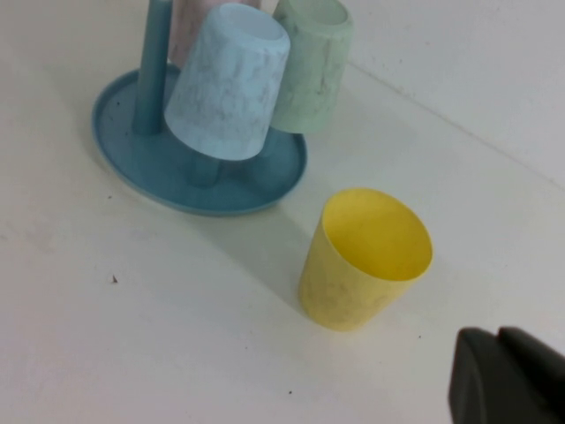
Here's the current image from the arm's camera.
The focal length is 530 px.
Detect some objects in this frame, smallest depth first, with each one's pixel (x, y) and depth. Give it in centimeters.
light blue cup: [222, 103]; 35.8 cm
green cup: [320, 32]; 37.9 cm
yellow cup: [368, 247]; 39.7 cm
pink cup: [188, 16]; 41.7 cm
blue cup rack: [131, 132]; 45.8 cm

